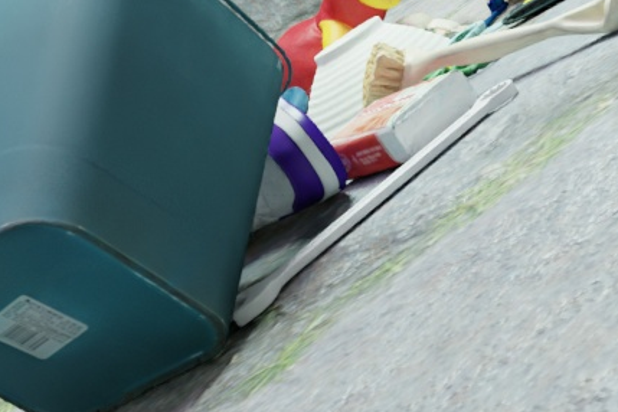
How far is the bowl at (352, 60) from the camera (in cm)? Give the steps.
Edges: (320, 128), (442, 34)
Physical size parallel to the image plane ~ 14.7 cm
Size in pixels = sqrt((442 - 320)**2 + (128 - 34)**2) = 154 px
Focal length ~ 1320 px
Depth = focal length * physical size / size in pixels = 1320 * 14.7 / 154 = 126.0 cm
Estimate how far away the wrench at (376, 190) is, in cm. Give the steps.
Edges: (233, 320), (511, 80)
Physical size parallel to the image plane ~ 23.5 cm
Size in pixels = sqrt((511 - 233)**2 + (320 - 80)**2) = 367 px
Depth = focal length * physical size / size in pixels = 1320 * 23.5 / 367 = 84.5 cm
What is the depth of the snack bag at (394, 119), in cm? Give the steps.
Edges: (340, 158), (473, 87)
Physical size parallel to the image plane ~ 10.9 cm
Size in pixels = sqrt((473 - 340)**2 + (158 - 87)**2) = 151 px
Depth = focal length * physical size / size in pixels = 1320 * 10.9 / 151 = 95.3 cm
